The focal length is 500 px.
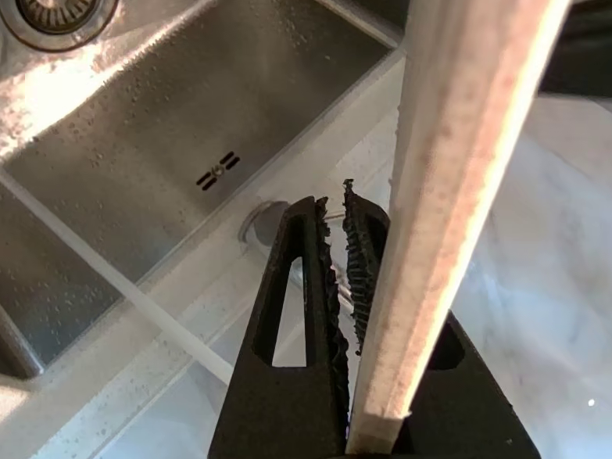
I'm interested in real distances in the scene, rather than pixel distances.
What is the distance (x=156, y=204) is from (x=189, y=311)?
0.386 feet

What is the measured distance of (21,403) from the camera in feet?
1.32

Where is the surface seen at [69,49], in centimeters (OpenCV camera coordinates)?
(-23.5, -17.7, 48.2)

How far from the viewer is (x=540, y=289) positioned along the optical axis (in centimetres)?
56.0

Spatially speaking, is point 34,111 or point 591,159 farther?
point 591,159

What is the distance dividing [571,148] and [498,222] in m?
0.15

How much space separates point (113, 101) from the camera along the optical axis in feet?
1.73

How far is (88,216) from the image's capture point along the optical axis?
1.593 ft

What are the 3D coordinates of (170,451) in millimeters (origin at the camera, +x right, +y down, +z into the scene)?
(-136, 220, 487)

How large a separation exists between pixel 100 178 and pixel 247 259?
0.17m

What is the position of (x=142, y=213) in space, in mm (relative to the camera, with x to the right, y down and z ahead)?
(-163, -15, 490)

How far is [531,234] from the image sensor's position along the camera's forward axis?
588 mm

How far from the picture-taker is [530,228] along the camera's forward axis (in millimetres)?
590

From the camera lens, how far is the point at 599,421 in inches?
19.76

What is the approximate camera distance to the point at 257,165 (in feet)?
1.69

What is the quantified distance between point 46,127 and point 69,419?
299mm

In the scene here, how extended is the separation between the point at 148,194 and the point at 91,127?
10.0 centimetres

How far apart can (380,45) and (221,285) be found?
322 mm

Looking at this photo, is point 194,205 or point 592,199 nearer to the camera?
point 194,205

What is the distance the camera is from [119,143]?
0.51m
